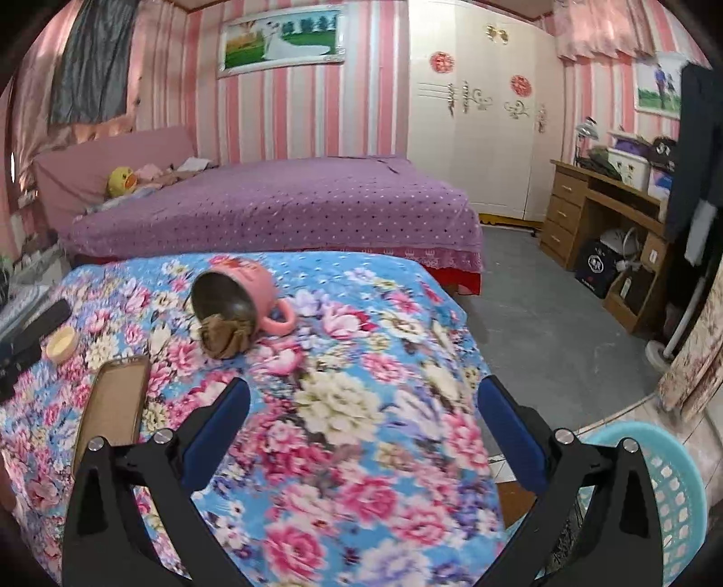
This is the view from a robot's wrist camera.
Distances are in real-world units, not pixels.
The distance separating the spot at pixel (x=362, y=297) and the spot at pixel (x=284, y=182) is roughly 97.1 centimetres.
Of the spot at pixel (x=362, y=297) and the spot at pixel (x=467, y=156), the lower depth value goes to the spot at pixel (x=362, y=297).
Taking depth into account, the spot at pixel (x=439, y=336) and the spot at pixel (x=293, y=143) are 281.9 centimetres apart.
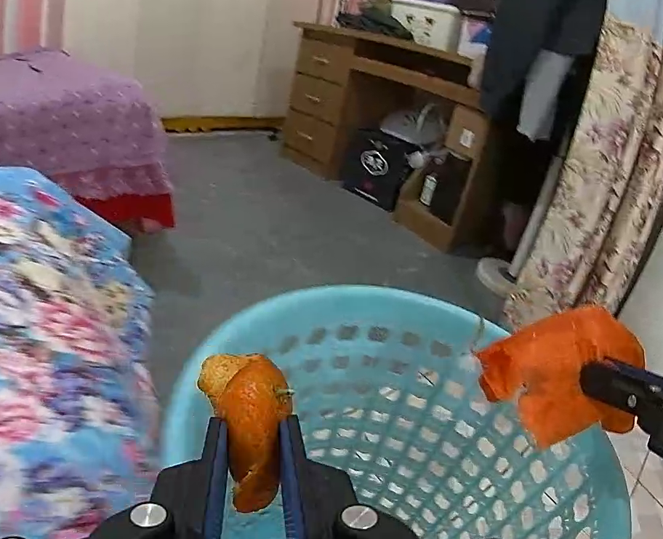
The distance separating the spot at pixel (x=90, y=165) and the spot at pixel (x=511, y=428) is roughly 97.7 centimetres.
Of the spot at pixel (x=466, y=160) and the spot at pixel (x=90, y=165), the lower depth value goes to the spot at pixel (x=90, y=165).
Taking depth into account, the spot at pixel (x=164, y=380) and the spot at pixel (x=120, y=373) are 67.9 centimetres apart.
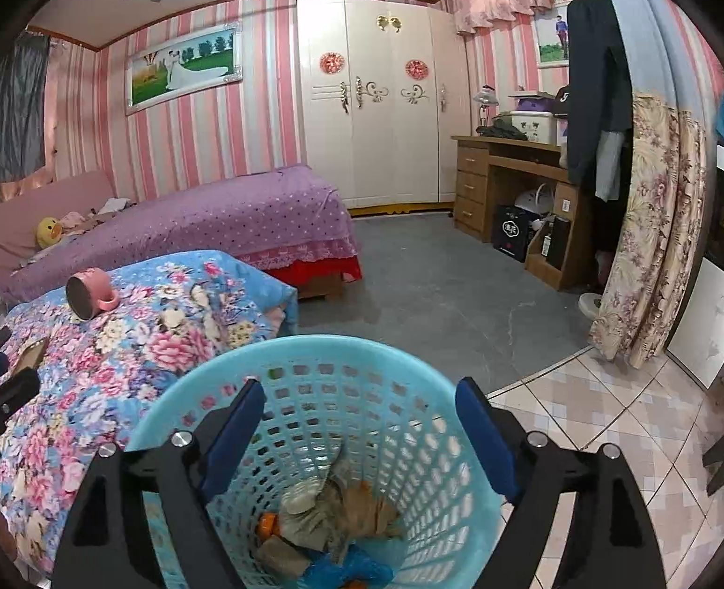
The distance separating the spot at pixel (x=503, y=313) and the spot at pixel (x=401, y=384) is roughly 109.1 centimetres.
Of the spot at pixel (x=310, y=317) and the spot at pixel (x=374, y=494), the lower depth value goes to the spot at pixel (x=374, y=494).
Taking depth into account, the spot at pixel (x=324, y=549) and the spot at pixel (x=374, y=494) are 9.7 centimetres apart.
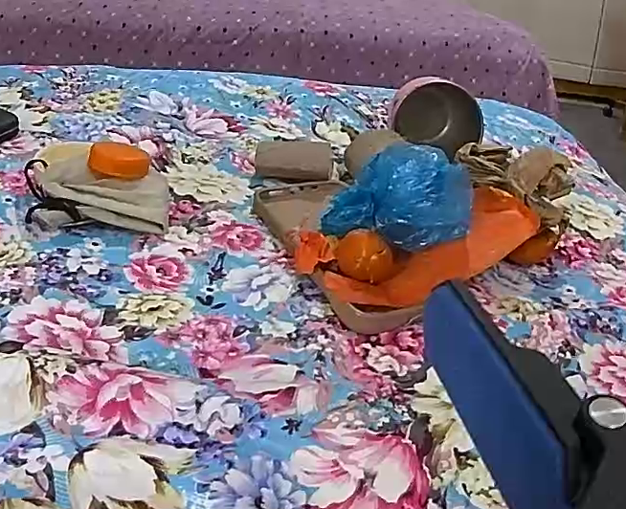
The distance separating the spot at pixel (x=438, y=71) and the spot at pixel (x=557, y=62) is roughly 189.1 centimetres.
Of the spot at pixel (x=206, y=301) and the spot at pixel (x=528, y=467), the lower depth value goes to the spot at pixel (x=528, y=467).
Taking depth into account, the spot at pixel (x=528, y=467) and the spot at pixel (x=197, y=101) are 49.9 centimetres apart.
